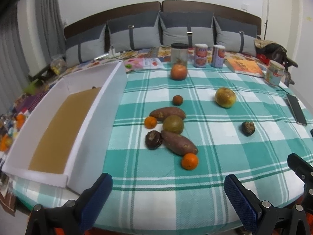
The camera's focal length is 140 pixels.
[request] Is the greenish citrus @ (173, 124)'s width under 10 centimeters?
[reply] yes
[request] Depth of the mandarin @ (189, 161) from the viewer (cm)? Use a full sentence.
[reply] The depth of the mandarin @ (189, 161) is 24.9 centimeters.
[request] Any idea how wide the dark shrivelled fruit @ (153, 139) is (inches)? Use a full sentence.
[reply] The width of the dark shrivelled fruit @ (153, 139) is 1.6 inches.
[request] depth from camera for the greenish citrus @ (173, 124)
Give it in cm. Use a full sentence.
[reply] Looking through the camera, the greenish citrus @ (173, 124) is about 29.5 centimeters away.
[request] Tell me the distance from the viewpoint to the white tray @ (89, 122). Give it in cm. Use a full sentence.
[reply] The white tray @ (89, 122) sits 22.7 centimeters from the camera.
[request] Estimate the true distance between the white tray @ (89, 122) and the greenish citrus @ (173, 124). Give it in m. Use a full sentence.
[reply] The white tray @ (89, 122) and the greenish citrus @ (173, 124) are 0.173 meters apart.
